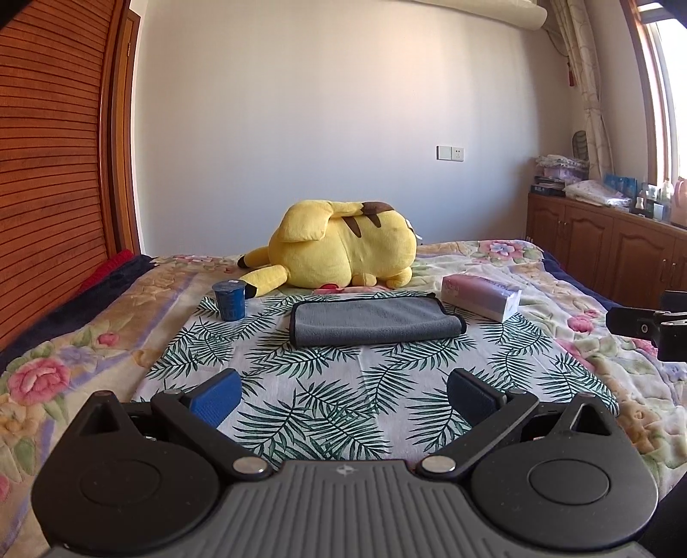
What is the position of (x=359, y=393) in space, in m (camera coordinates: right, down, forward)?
(0.016, 0.123, 0.397)

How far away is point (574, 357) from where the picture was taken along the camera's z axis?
473 mm

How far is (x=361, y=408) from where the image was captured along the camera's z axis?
370 mm

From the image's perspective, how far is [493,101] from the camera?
158.2 centimetres

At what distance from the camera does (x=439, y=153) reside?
1.71 meters

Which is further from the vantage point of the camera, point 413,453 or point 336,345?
point 336,345

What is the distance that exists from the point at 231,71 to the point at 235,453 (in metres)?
2.03

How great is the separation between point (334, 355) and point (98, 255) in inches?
30.93

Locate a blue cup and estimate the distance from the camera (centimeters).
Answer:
(230, 301), 58.0 centimeters

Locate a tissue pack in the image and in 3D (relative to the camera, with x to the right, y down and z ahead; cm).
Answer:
(483, 296), at (27.2, -0.2, 60.0)

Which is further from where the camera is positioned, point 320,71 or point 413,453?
point 320,71

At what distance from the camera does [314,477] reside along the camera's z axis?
5.7 centimetres

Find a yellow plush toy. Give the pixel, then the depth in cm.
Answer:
(344, 249), 80.7 cm

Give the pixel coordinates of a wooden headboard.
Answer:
(43, 172)

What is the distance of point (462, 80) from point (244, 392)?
2.03 meters

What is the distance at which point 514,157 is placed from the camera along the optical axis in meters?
1.71

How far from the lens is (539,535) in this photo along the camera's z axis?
0.116 feet

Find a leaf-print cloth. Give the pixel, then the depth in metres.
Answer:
(301, 386), 0.410 metres

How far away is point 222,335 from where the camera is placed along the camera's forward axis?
54.2 centimetres

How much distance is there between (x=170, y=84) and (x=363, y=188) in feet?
4.58

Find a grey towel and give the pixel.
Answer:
(376, 320)

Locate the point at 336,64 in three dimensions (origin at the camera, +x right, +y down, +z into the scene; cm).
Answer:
(-6.0, -133.6, 147.3)

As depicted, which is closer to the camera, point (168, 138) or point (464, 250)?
point (464, 250)
